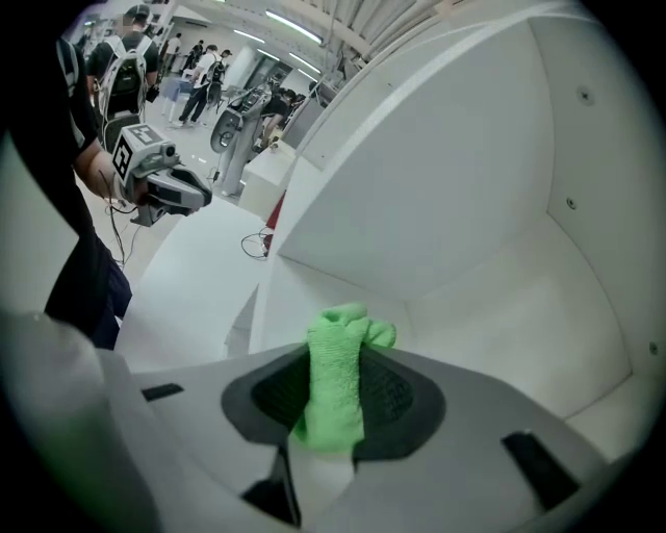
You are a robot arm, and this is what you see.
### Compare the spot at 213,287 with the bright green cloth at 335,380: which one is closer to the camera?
the bright green cloth at 335,380

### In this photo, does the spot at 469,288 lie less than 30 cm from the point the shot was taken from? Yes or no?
yes

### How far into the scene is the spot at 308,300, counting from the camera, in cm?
13.9 cm

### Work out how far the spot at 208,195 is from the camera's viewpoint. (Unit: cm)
18.3 cm

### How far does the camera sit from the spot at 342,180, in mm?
96 mm

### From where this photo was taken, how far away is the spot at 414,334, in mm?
236 mm

